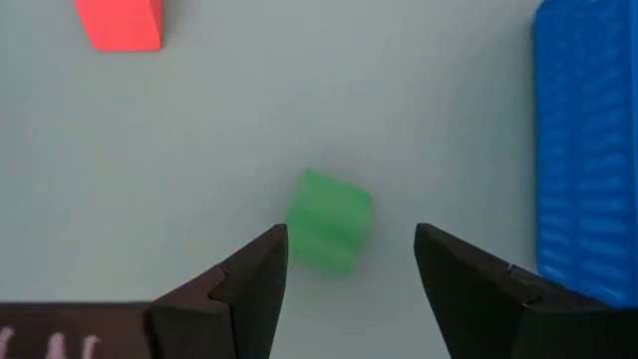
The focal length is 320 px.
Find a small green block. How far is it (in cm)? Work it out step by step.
Position in the image: (329, 221)
Opposite edges: (309, 266), (344, 180)
Size in the image = sqrt((344 - 309)^2 + (266 - 180)^2) = 93 px
Physical size ≈ 4.1 cm
Depth = focal length * physical size / size in the image = 320 * 4.1 / 93 = 14.1 cm
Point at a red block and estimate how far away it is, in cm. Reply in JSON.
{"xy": [119, 23], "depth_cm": 13.6}
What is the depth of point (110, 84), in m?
0.143
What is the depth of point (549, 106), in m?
0.138
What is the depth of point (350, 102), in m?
0.147
